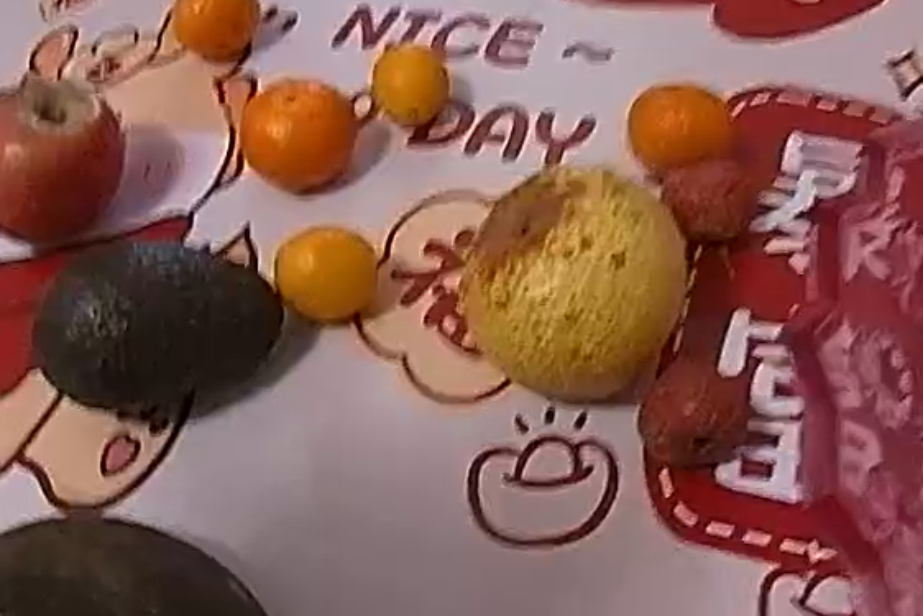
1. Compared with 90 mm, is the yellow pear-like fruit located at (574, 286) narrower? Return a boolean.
true
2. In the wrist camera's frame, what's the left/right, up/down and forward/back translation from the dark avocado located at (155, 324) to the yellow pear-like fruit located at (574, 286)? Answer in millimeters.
126 right, 8 up, 18 back
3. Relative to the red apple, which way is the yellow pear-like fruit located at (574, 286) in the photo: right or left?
right
